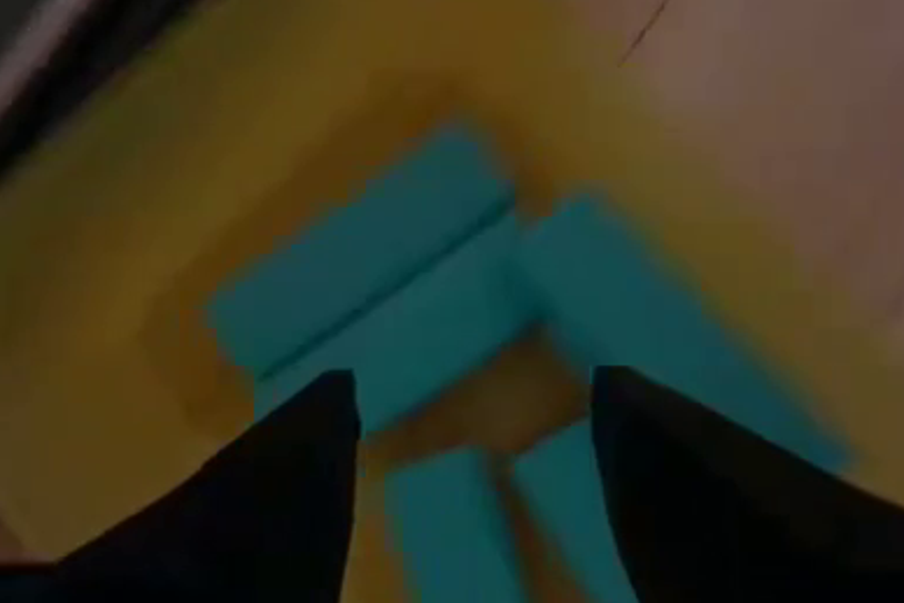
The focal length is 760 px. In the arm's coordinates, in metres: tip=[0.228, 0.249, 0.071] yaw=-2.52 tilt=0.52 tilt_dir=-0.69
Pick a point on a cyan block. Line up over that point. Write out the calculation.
Cyan block: pixel (446, 522)
Where the gripper would land: (496, 394)
Offset right in the picture ≈ -0.011 m
Offset up in the picture ≈ -0.028 m
Picture right, in the arm's axes = (cos(yaw), sin(yaw)) = (cos(-2.52), sin(-2.52)) = (-0.813, -0.582)
Picture up, in the arm's axes = (-sin(yaw), cos(yaw)) = (0.582, -0.813)
Move = offset right × picture right + offset up × picture up = -0.011 × (-0.813, -0.582) + (-0.028) × (0.582, -0.813) = (-0.007, 0.029) m
New position = tip + move = (0.228, 0.249) + (-0.007, 0.029) = (0.221, 0.278) m
Distance to move = √((-0.007)² + 0.029²) = 0.030 m
Lined up already (within 0.02 m)? 0.030 ≥ 0.02, so no
